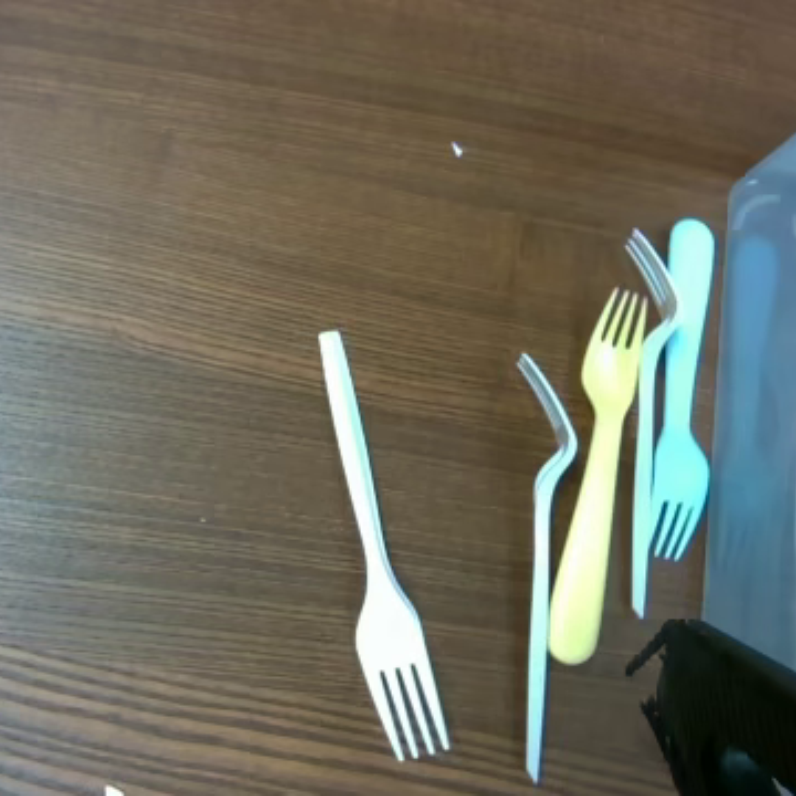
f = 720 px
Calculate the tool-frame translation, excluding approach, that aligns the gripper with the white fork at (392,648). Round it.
Right 3 centimeters, down 14 centimeters
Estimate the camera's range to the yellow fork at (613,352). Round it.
32 centimeters
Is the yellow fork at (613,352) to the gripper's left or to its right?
Right
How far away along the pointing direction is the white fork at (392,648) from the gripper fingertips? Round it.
14 centimeters
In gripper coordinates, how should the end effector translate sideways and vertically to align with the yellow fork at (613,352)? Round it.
Right 13 centimeters, down 5 centimeters
